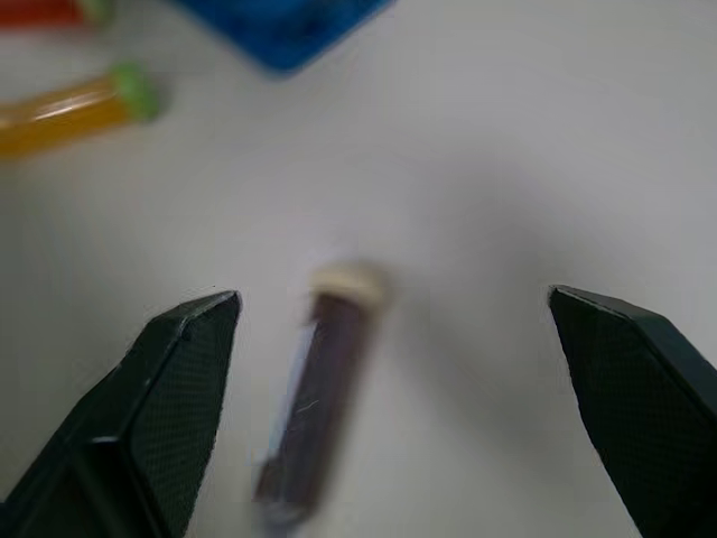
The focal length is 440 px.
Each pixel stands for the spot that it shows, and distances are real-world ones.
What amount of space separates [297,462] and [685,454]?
13.2cm

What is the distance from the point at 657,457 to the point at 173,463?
7.2 centimetres

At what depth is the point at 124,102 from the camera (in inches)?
9.29

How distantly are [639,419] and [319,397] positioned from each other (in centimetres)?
12.1

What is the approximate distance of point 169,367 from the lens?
6.6 cm

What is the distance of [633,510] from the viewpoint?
7.0cm

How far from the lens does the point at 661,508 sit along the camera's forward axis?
0.064 metres

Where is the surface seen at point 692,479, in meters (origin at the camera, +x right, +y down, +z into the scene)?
(0.045, 0.027, 0.059)

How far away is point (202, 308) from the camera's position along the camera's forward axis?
0.081 metres

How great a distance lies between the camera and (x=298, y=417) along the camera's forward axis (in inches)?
6.70

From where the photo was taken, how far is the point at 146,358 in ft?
0.216

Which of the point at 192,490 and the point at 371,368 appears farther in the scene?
the point at 371,368

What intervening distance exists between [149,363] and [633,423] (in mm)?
75

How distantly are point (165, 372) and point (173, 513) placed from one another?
0.85 inches

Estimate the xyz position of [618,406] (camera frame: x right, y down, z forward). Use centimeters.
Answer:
(4.5, 2.3, 7.4)

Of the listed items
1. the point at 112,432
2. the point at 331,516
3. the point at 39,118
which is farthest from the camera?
the point at 39,118

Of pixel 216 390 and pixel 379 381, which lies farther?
pixel 379 381

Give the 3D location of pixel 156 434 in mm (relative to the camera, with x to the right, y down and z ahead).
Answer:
(-27, 23, 62)

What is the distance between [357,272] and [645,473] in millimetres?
137

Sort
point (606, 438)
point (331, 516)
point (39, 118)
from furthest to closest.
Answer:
point (39, 118)
point (331, 516)
point (606, 438)

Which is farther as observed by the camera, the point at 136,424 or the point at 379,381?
the point at 379,381

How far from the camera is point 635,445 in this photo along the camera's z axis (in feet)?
0.230

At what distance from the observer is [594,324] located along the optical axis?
82 mm
